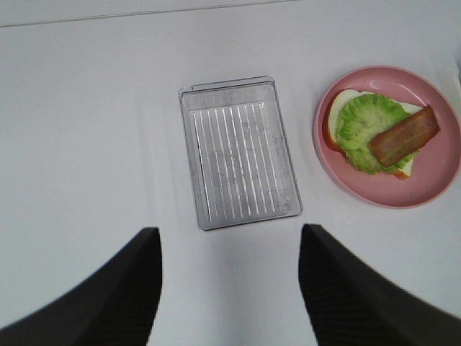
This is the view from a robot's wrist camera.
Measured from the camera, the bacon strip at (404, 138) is 49 centimetres away.
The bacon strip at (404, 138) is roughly 4 centimetres across.
